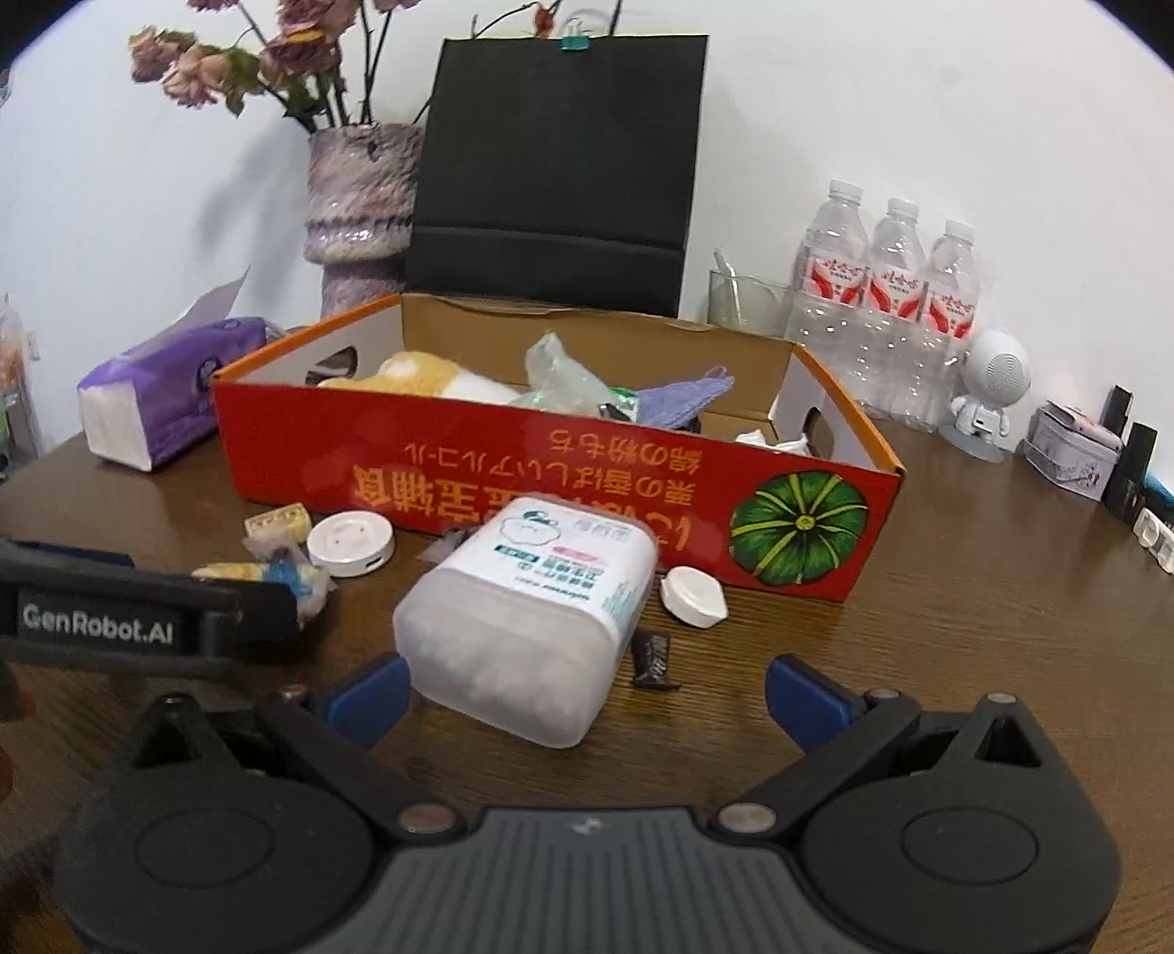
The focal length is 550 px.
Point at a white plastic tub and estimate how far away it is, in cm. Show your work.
Position in the image: (529, 610)
Endpoints: (431, 570), (624, 648)
Span in the image = √((624 - 431)² + (648 - 570)²) = 208 px
Actual span ≈ 6.6 cm
Depth = focal length · actual span / span in the image = 550 · 6.6 / 208 = 17.5 cm
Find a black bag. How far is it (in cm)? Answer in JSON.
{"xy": [558, 176], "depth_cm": 40.4}
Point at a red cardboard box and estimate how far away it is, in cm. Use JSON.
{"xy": [513, 469], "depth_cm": 22.6}
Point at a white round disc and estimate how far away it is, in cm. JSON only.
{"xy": [349, 544], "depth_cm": 22.9}
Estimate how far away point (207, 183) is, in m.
0.557
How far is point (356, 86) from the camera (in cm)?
43.6
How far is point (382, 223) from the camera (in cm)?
45.9
